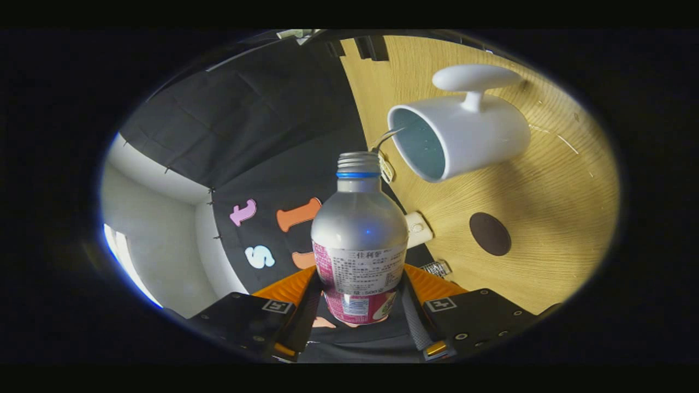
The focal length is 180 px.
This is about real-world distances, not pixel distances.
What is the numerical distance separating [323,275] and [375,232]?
5.2cm

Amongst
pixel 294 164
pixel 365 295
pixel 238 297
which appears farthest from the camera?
pixel 294 164

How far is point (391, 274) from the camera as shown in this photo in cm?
10.4

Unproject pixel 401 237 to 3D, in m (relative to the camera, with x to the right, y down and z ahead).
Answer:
(0.028, 0.023, 0.100)

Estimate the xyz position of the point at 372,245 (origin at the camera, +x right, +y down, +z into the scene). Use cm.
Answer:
(1.0, 2.6, 9.2)

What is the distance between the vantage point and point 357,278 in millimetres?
98

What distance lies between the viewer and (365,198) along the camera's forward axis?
0.331ft

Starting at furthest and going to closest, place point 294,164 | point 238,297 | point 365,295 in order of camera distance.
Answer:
point 294,164
point 365,295
point 238,297

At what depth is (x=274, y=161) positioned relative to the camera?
960 mm

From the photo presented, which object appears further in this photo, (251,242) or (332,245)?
(251,242)

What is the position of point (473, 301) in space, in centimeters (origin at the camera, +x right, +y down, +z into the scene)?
(5.9, 5.6, 6.0)

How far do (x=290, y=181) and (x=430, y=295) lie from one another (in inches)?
40.66

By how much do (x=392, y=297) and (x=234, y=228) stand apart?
4.193 ft

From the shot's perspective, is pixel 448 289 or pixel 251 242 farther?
pixel 251 242

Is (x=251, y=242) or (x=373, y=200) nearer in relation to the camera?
(x=373, y=200)

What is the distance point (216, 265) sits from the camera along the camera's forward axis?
3.873ft

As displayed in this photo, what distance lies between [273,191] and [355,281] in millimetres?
1068

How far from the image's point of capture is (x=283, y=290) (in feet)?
0.310

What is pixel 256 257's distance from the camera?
985 mm

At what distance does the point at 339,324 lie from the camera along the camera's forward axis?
2.750 feet

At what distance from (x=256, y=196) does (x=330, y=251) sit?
1136 millimetres

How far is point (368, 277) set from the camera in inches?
3.83

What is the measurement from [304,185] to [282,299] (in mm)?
977
